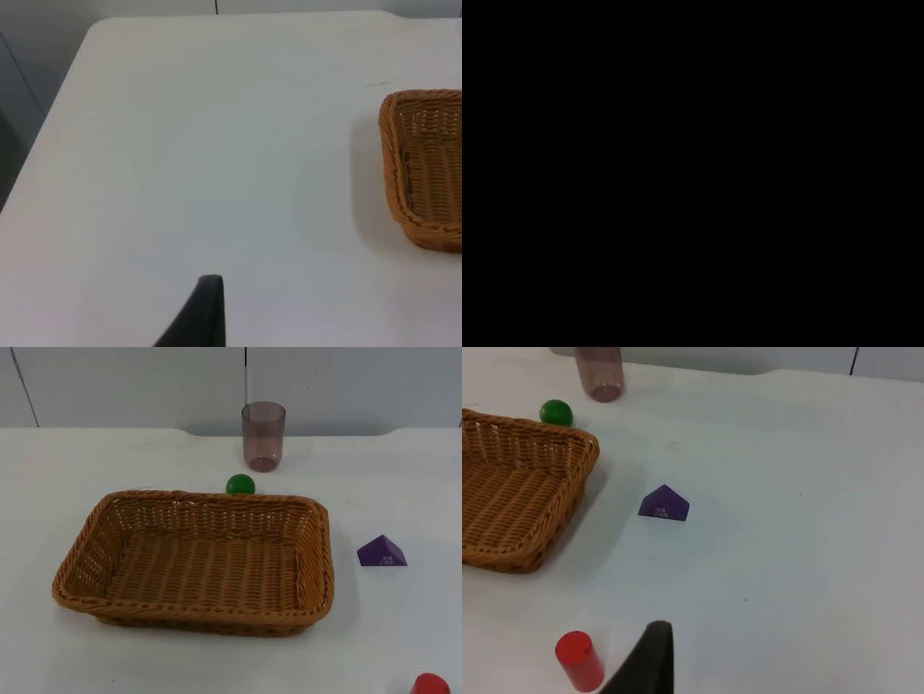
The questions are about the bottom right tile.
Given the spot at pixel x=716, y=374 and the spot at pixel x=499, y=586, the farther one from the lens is the spot at pixel x=716, y=374.
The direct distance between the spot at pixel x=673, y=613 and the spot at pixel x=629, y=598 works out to 4.8 centimetres.
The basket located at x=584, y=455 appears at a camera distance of 49.5 centimetres.
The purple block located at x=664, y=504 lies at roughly 50.0 centimetres from the camera.
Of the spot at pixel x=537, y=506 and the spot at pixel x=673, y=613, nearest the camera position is the spot at pixel x=673, y=613.
